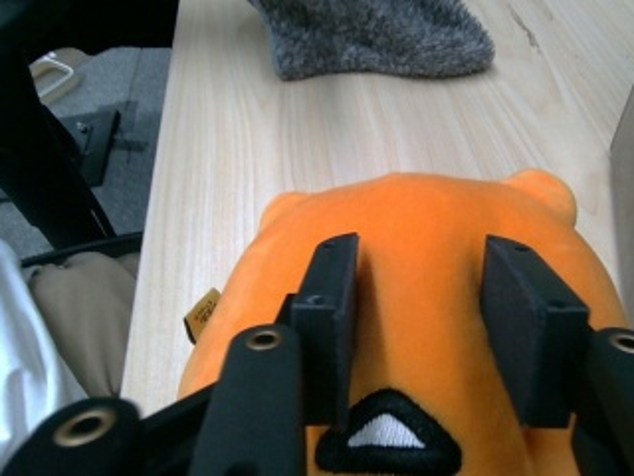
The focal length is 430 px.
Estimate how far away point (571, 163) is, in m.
0.243
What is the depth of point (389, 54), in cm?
28.3
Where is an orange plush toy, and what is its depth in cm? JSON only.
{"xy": [432, 300], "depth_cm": 8.3}
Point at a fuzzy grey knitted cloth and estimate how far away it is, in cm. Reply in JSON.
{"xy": [417, 38], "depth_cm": 27.0}
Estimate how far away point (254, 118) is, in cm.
27.9
